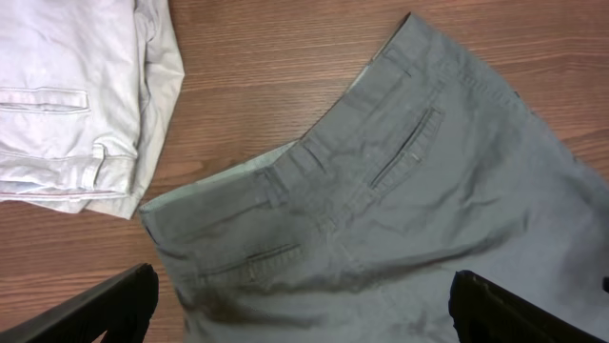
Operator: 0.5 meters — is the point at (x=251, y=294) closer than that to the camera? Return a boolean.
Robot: True
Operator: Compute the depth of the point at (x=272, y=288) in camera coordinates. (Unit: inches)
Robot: Depth: 14.8 inches.
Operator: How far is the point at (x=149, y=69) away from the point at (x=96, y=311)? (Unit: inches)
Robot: Approximately 14.2 inches.
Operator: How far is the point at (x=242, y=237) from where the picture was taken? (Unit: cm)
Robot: I'd estimate 38.2 centimeters.
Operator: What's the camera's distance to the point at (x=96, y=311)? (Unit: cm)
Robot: 6.9 centimeters or so.
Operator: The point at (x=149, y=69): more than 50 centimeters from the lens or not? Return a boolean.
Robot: False
